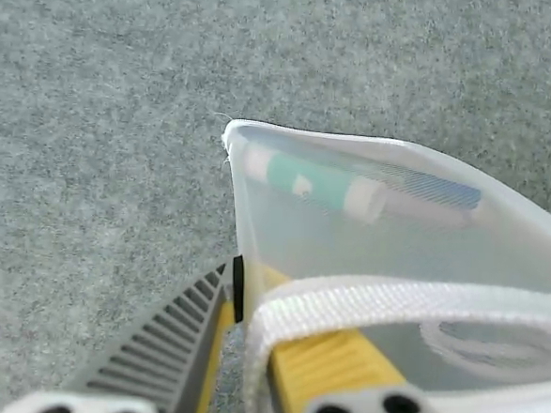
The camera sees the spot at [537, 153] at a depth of 33 cm.
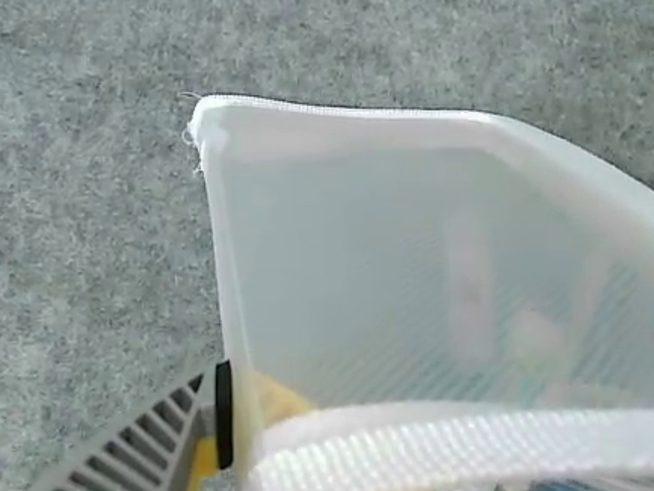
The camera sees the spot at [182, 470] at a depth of 8 cm.
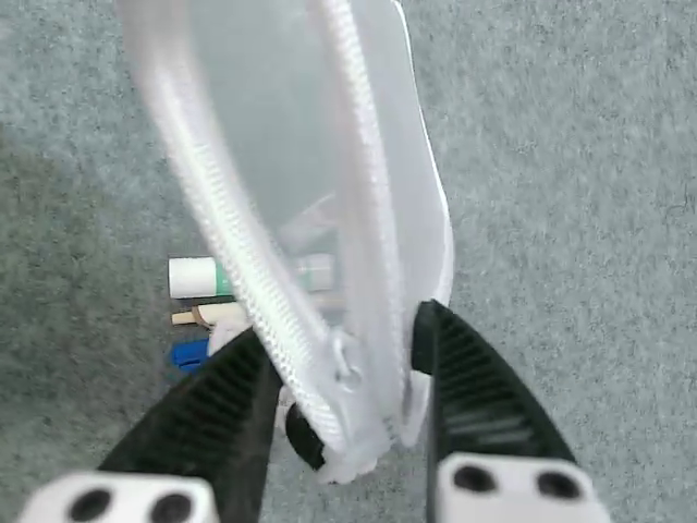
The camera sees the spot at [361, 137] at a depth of 10 cm.
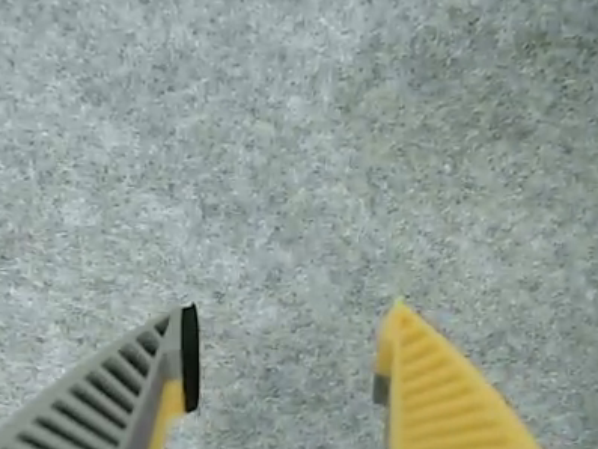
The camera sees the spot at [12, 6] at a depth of 18 cm.
